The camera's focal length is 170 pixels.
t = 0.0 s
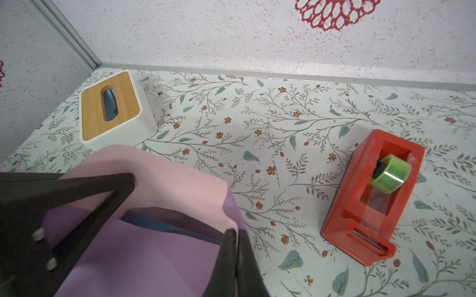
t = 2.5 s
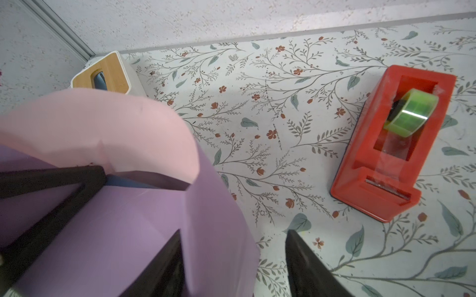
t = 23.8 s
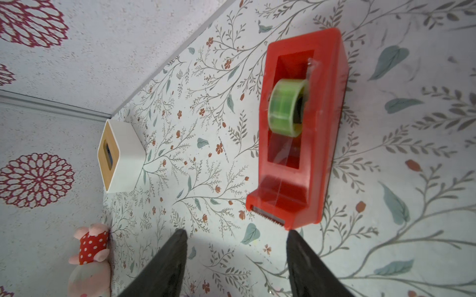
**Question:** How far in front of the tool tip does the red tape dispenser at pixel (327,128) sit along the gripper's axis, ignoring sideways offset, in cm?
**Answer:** 6.4 centimetres

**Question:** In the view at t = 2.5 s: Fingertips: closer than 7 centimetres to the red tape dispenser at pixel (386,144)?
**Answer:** Nope

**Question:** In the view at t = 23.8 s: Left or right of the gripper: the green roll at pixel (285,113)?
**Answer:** Right

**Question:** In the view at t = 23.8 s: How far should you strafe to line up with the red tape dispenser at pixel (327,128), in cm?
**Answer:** Right 7.3 centimetres

